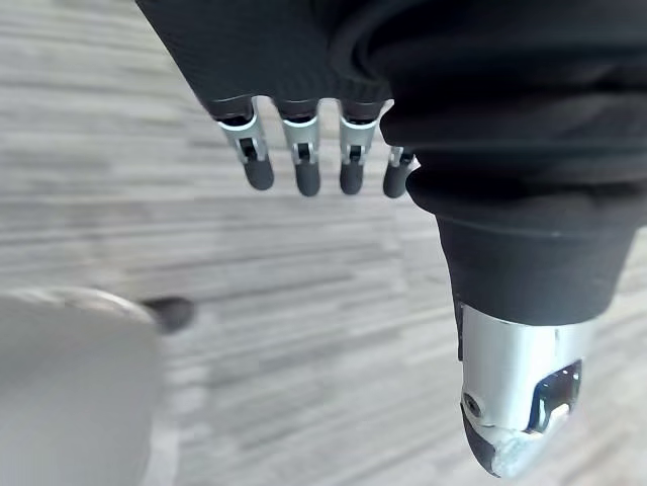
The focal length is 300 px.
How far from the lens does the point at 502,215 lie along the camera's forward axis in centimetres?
6.2

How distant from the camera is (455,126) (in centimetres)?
6.0

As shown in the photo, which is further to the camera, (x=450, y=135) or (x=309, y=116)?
(x=309, y=116)

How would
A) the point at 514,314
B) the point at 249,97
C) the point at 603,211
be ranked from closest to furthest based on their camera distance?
1. the point at 603,211
2. the point at 514,314
3. the point at 249,97

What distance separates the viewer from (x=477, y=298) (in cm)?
8.2

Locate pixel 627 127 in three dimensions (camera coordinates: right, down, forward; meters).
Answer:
(0.048, -0.020, 0.050)

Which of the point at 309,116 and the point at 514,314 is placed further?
the point at 309,116

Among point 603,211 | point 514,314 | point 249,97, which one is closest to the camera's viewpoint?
point 603,211

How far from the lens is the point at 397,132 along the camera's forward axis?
0.229 ft

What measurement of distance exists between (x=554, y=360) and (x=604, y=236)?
0.038m

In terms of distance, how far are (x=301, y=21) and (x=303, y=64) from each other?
0.042 feet

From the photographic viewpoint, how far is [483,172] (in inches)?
2.57

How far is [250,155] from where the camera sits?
6.18 inches

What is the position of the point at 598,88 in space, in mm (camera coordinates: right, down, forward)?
(43, -26, 49)

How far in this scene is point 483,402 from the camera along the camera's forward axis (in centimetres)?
9.2

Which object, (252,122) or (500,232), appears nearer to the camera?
(500,232)

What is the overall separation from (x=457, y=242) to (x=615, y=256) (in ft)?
0.105

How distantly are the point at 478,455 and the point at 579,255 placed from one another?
0.076m

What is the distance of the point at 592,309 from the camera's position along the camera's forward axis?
0.075m

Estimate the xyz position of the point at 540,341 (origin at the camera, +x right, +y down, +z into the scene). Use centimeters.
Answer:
(5.3, 2.3, 7.9)

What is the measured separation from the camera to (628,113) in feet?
0.161
